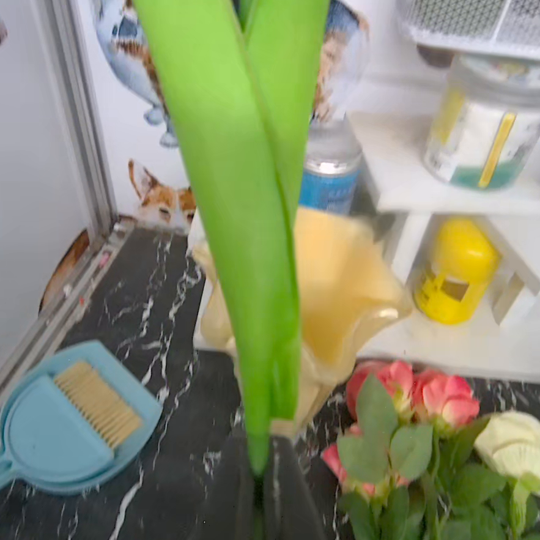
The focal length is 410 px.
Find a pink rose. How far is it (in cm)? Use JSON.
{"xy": [443, 399], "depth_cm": 41.1}
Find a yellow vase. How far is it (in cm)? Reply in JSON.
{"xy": [345, 266], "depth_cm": 32.1}
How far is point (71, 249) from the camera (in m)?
0.627
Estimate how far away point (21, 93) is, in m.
0.465
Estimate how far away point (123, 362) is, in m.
0.472
